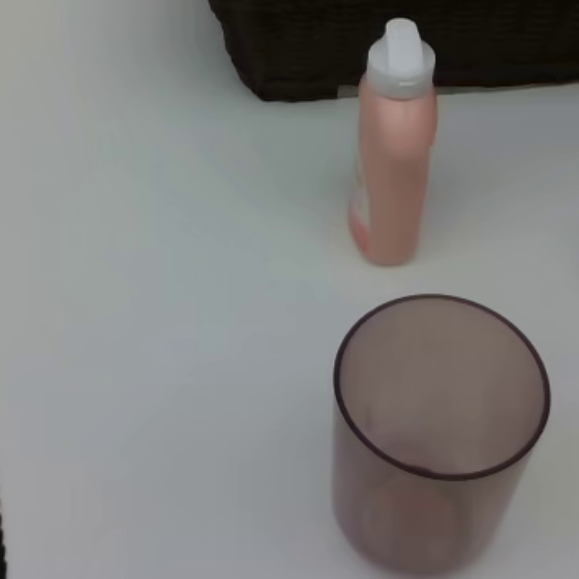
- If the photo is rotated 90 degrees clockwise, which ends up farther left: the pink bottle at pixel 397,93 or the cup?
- The cup.
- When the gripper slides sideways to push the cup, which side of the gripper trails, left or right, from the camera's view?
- Left.
